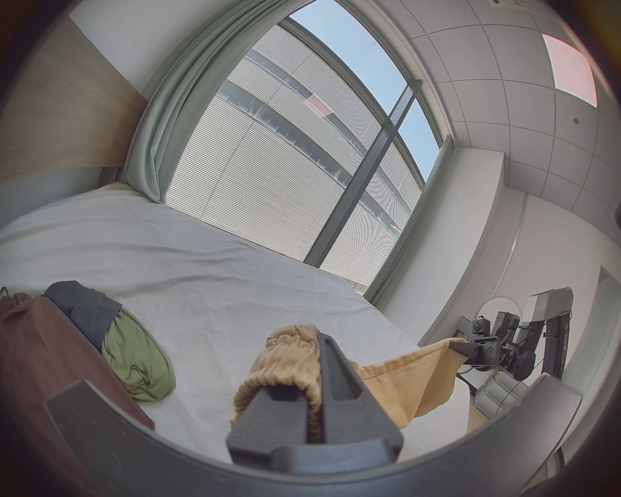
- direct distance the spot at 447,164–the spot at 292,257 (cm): 255
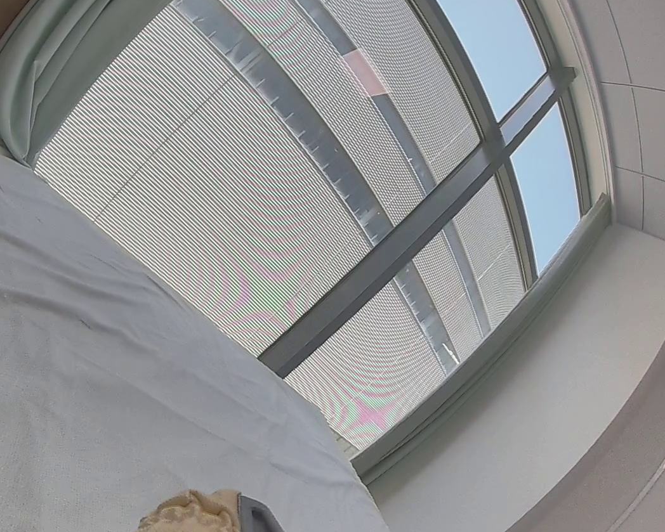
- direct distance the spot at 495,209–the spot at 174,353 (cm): 189
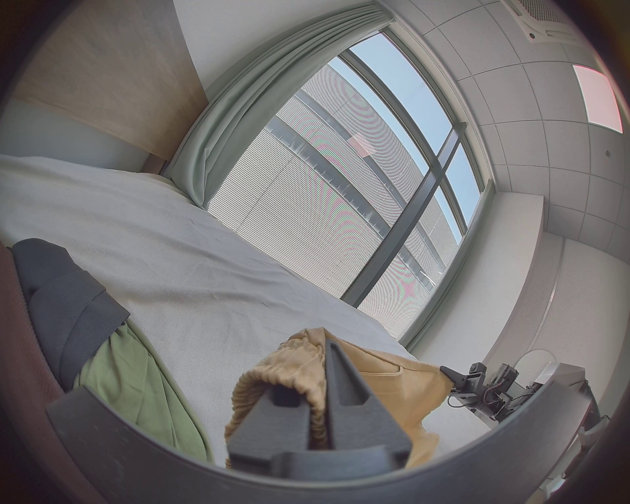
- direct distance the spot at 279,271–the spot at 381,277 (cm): 98
